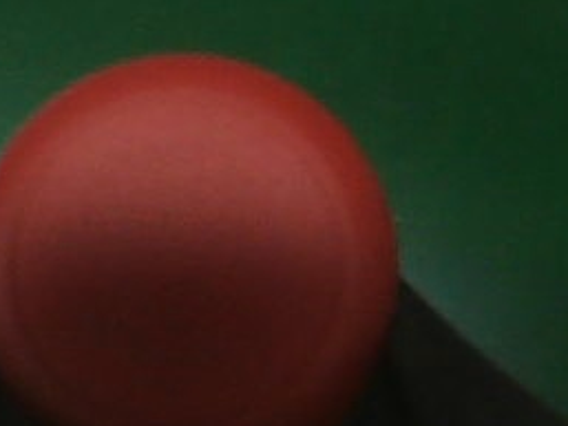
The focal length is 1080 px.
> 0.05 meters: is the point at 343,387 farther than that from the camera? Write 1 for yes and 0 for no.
1
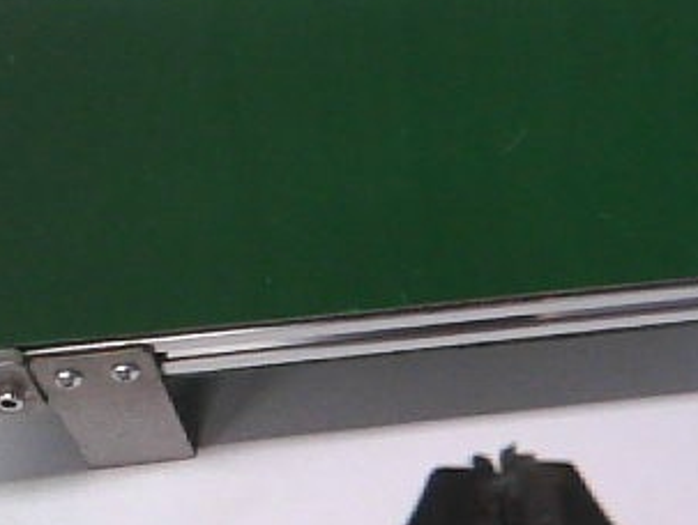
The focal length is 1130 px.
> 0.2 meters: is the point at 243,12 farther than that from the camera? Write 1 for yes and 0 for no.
1
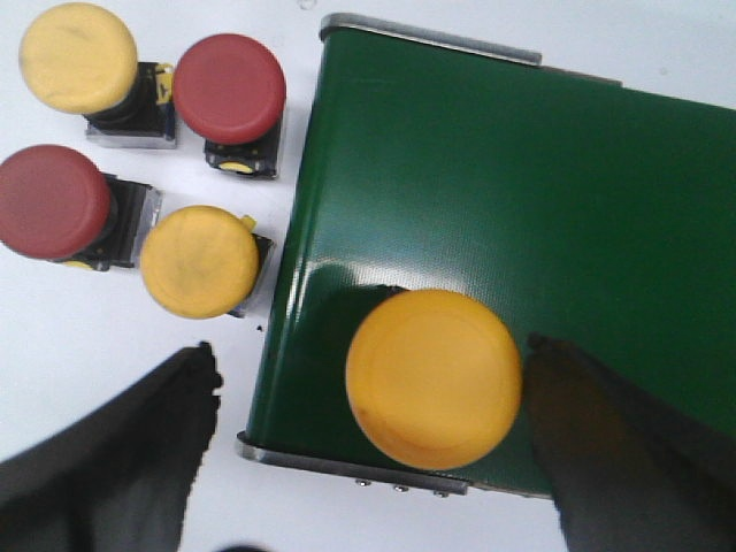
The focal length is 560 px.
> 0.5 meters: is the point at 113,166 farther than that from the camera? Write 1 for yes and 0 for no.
0
